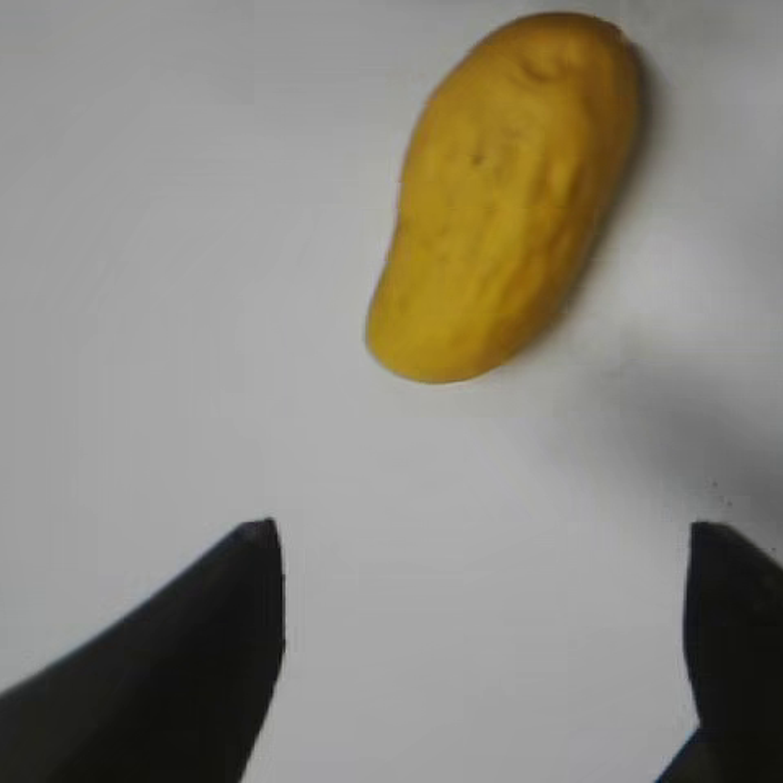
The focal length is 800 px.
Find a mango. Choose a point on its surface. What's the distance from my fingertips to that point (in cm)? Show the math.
Where the fingertips would meet: pixel (478, 576), depth ≈ 12.0 cm
Mango: pixel (506, 193), depth ≈ 23.3 cm
Ahead = object depth - fingertip depth = 23.3 - 12.0 = 11.3 cm
Right of the fingertips ≈ 1.0 cm
Down from the fingertips ≈ -8.2 cm
Straight-line distance = sqrt(ahead^2 + right^2 + down^2) = sqrt(11.3^2 + 1.0^2 + (-8.2)^2) = 14.0 cm
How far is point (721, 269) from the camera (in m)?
0.265
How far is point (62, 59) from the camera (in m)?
0.323
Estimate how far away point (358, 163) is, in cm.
29.5
